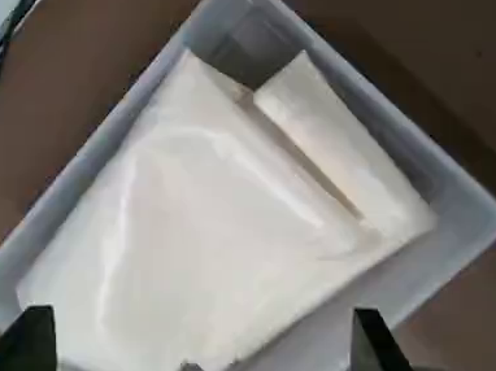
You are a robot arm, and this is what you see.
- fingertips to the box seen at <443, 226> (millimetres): 276
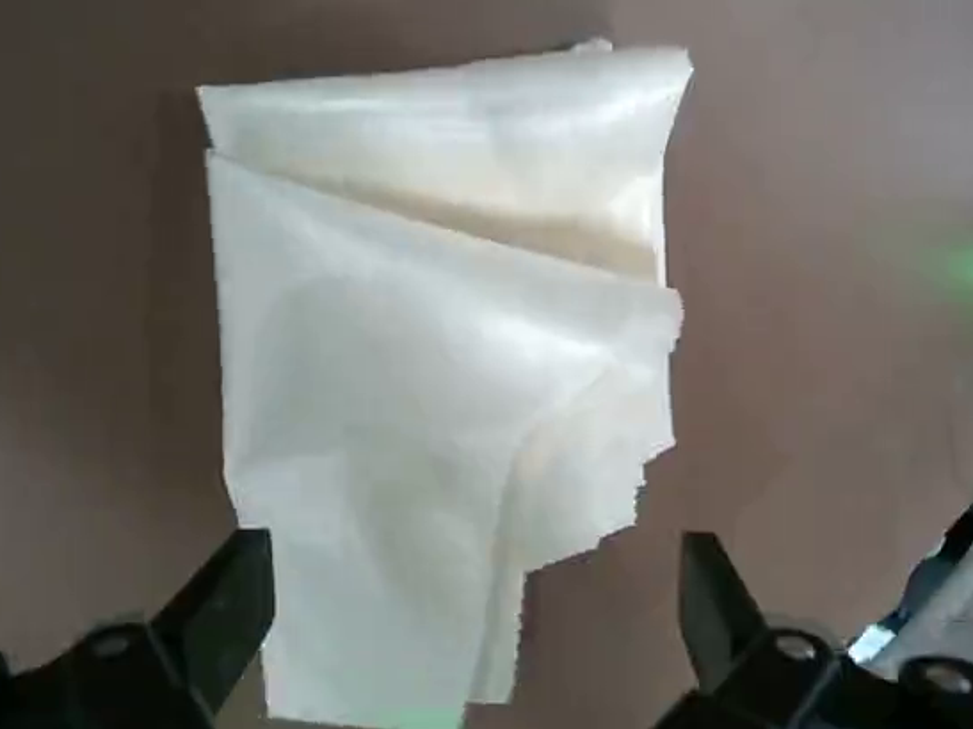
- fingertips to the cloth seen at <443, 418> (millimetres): 86
